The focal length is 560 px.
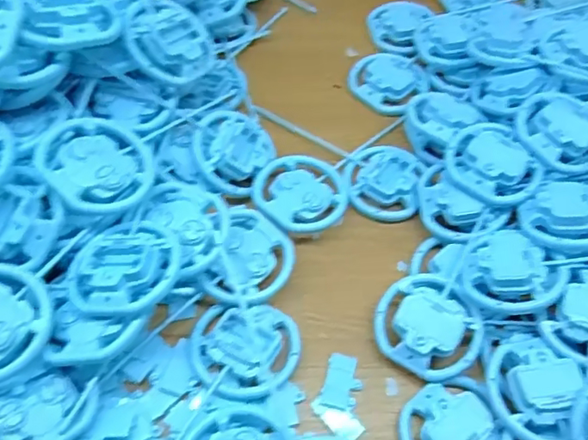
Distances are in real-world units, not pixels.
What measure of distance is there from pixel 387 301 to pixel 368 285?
0.174 ft

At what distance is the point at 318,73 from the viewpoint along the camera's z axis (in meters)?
1.410

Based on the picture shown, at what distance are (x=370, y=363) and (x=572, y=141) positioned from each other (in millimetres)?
329

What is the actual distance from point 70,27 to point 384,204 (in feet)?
1.242

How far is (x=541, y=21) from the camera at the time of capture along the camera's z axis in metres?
0.765

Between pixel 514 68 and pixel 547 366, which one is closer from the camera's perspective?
pixel 547 366

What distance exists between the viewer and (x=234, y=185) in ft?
2.144

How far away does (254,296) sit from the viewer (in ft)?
1.870

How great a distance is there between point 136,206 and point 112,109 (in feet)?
0.473

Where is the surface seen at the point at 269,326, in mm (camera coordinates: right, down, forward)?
(-25, 107, 559)

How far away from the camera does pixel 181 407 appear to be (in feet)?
1.743

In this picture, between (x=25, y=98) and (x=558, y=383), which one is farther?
(x=25, y=98)

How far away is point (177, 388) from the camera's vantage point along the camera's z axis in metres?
0.540

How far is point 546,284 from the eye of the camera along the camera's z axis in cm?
52.5

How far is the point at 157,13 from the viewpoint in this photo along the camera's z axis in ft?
2.100

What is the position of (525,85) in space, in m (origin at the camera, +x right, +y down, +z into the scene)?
(0.290, -0.168, 0.684)

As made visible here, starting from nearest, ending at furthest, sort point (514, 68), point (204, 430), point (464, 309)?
1. point (204, 430)
2. point (464, 309)
3. point (514, 68)

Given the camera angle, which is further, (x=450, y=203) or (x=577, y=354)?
(x=450, y=203)

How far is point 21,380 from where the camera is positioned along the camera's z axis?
0.495 m

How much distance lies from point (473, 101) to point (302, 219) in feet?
0.936

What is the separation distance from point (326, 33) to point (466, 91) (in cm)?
71.2

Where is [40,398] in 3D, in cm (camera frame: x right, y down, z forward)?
(-21.9, 15.5, 49.7)

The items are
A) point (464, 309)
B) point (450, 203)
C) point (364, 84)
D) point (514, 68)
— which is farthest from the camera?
point (364, 84)
